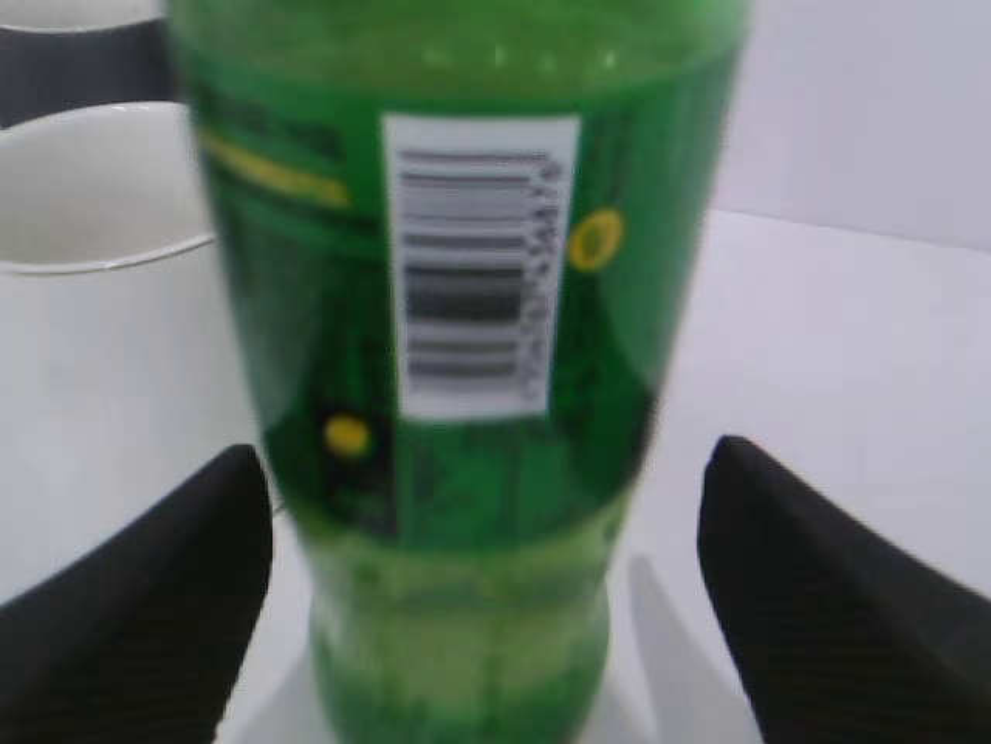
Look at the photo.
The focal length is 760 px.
what depth is the black mug at
Report lengths in cm. Roughly is fine. -> 27
Which one, up or down in the camera frame, makes the tool point straight at the black mug? -> up
I'm aiming for the black mug: left or right from here? -> left
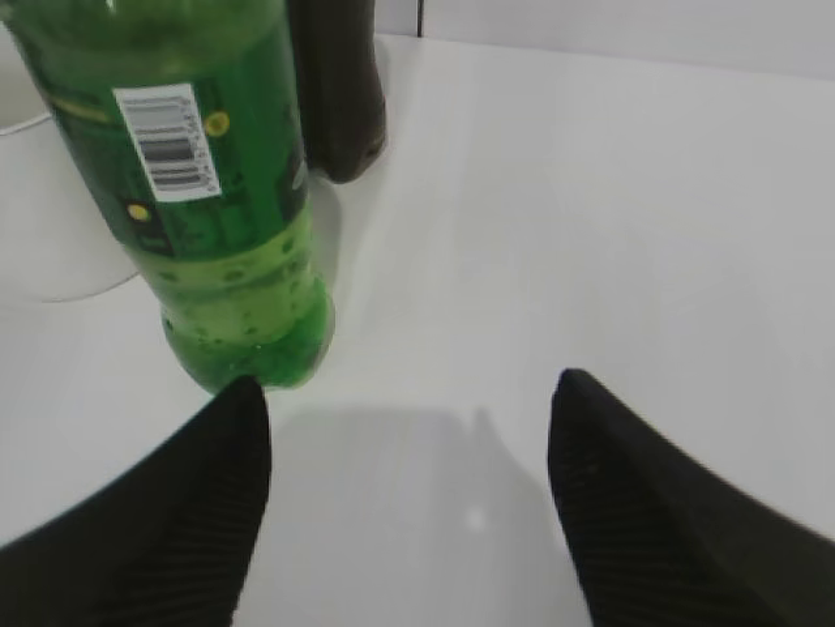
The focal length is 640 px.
what depth is the white ceramic mug at
Report lengths in cm. Roughly is fine. -> 23
I'm aiming for the white ceramic mug: left or right from here? -> left
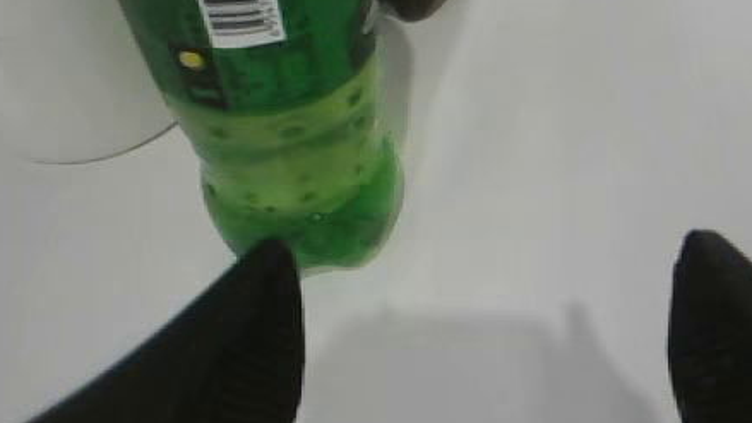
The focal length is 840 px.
what depth is the white ceramic mug at
Report lengths in cm. Roughly is fine. -> 24
I'm aiming for the white ceramic mug: left or right from here? -> left
